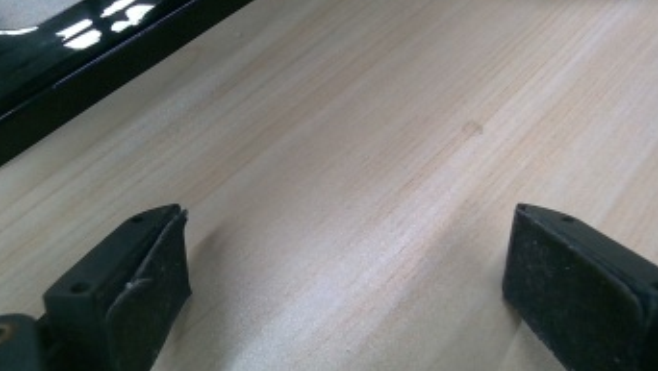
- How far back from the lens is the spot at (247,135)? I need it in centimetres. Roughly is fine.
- Approximately 13 cm.
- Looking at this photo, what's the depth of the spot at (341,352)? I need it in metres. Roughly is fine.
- Around 0.09 m.
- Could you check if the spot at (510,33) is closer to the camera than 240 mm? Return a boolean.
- true
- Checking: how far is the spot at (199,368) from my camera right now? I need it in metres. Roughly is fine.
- 0.09 m from the camera.
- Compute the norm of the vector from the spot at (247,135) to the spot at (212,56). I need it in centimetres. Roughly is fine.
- About 4 cm.
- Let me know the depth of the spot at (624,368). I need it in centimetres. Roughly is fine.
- Somewhere near 6 cm.
